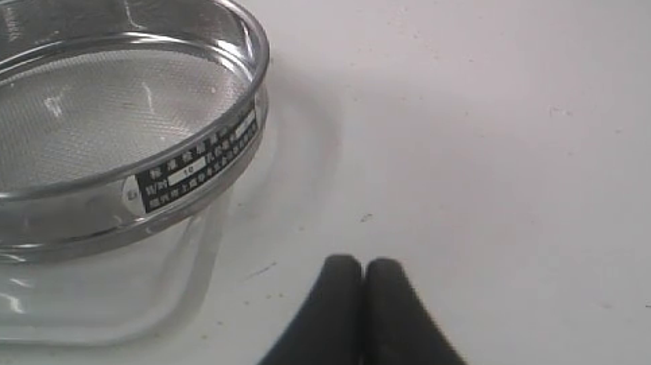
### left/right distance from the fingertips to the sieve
That's 0.157m to the left.

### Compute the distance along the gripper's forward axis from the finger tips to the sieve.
0.289m ahead.

